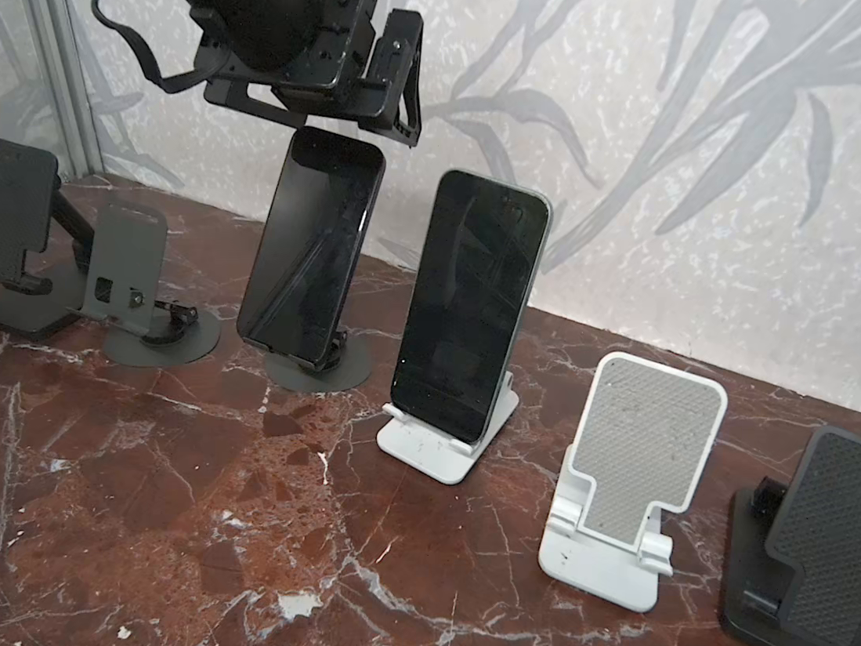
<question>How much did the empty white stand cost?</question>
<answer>Can't tell from the photo.</answer>
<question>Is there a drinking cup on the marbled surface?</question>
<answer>No, there isn't.</answer>
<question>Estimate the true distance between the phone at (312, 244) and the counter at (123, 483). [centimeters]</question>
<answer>18.3 centimetres</answer>
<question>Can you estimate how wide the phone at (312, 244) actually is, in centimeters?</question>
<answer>7.3 centimetres</answer>
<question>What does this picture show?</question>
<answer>Two phones propped on stands, along with several empty phone stands, sit on a reddish-brown marbled surface beneath a black gripper.</answer>
